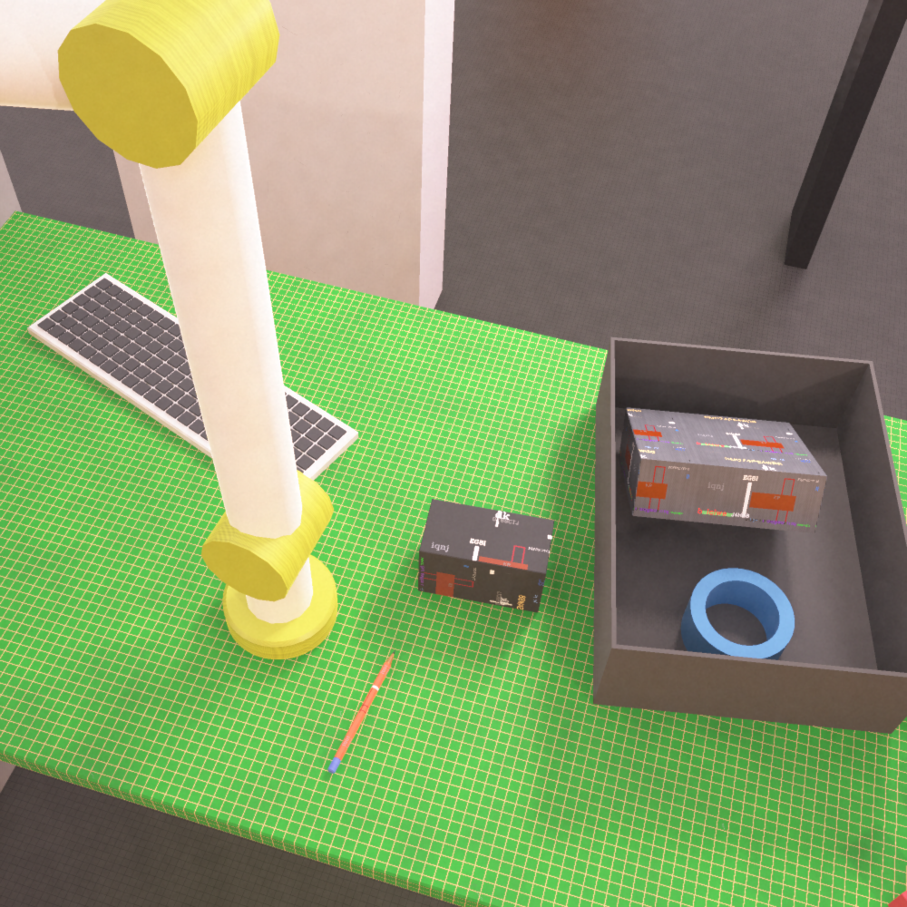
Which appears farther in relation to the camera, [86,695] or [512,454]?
[512,454]

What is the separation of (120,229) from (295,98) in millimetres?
877

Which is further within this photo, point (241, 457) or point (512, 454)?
point (512, 454)

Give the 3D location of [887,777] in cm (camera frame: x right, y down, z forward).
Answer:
(42.4, 31.7, 105.0)

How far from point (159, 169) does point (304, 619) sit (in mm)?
555

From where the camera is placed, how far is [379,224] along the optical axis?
2.334m

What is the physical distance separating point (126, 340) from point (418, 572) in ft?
1.658

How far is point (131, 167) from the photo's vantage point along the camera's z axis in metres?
2.414

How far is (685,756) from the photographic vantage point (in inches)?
41.53

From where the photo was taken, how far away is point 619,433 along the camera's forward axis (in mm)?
1301

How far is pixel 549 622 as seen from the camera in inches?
44.90

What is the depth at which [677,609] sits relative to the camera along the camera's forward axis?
3.783ft

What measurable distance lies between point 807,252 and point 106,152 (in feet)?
6.319

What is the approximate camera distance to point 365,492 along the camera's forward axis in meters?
1.235

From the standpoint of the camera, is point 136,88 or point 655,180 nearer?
point 136,88

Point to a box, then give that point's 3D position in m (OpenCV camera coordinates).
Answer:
(484, 555), at (0.032, 0.104, 1.094)

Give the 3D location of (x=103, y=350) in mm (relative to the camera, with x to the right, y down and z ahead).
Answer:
(-433, -127, 1331)

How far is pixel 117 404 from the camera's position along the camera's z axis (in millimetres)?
1300
